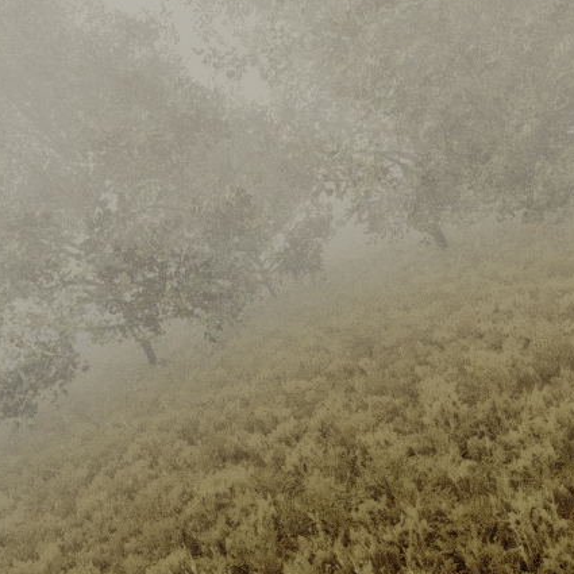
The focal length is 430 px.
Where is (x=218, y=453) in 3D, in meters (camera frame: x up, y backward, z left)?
(-3.38, -8.91, 1.38)

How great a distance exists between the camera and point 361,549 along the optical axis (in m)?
4.47

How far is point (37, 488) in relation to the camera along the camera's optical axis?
9.94m

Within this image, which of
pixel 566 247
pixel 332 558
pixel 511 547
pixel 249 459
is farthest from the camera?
pixel 566 247

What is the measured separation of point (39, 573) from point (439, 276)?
40.9 feet

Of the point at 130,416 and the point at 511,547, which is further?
the point at 130,416

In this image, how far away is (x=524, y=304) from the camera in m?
8.99

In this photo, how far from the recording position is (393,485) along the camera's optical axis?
5.35 m

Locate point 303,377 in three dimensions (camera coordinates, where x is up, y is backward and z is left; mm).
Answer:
(-2125, -10149, -402)

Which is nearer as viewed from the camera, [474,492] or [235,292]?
[474,492]

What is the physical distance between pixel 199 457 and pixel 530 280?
8.49m

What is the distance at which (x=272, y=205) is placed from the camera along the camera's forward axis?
17.3 metres

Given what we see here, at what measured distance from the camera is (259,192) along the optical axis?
77.2 ft

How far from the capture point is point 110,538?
665 cm

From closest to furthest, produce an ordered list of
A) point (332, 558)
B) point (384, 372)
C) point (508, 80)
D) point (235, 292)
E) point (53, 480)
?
1. point (332, 558)
2. point (384, 372)
3. point (53, 480)
4. point (508, 80)
5. point (235, 292)

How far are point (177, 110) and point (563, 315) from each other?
13309 millimetres

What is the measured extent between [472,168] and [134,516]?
1335 cm

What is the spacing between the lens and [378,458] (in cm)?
572

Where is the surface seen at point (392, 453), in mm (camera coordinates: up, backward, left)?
(-2184, -5633, -1394)

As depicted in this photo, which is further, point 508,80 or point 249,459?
point 508,80

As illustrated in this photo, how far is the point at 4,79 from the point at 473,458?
19.8 meters

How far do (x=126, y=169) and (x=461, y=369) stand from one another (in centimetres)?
1353

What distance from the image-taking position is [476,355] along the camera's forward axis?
7.37 meters
